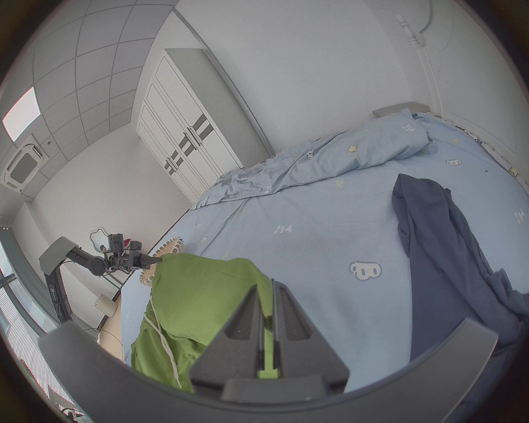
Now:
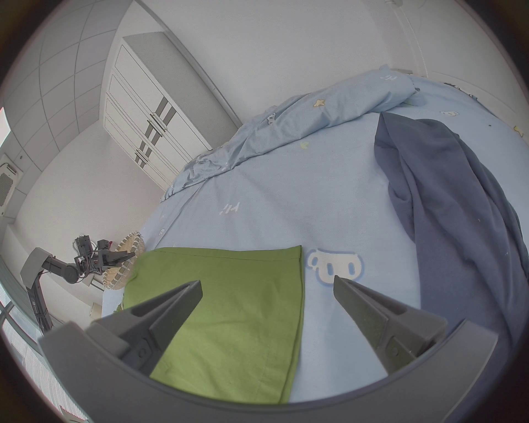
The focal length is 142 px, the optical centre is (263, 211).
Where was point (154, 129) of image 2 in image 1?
[189, 141]
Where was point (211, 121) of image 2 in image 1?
[243, 141]
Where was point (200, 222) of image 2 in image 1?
[253, 236]
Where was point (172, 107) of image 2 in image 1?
[210, 124]
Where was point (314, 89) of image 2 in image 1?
[340, 119]
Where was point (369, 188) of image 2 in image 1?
[386, 225]
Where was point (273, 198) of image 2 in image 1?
[321, 225]
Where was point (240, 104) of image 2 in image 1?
[271, 127]
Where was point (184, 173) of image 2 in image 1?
[220, 188]
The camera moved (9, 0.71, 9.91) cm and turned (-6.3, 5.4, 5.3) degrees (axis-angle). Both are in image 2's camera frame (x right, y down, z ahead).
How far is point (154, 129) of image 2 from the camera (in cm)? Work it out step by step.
Same point in image 1: (189, 141)
Lens distortion: too large to triangulate
Estimated depth ≈ 111.6 cm
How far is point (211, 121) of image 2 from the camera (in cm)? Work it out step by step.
Same point in image 1: (243, 141)
Lens distortion: too large to triangulate
Estimated depth ≈ 116.0 cm
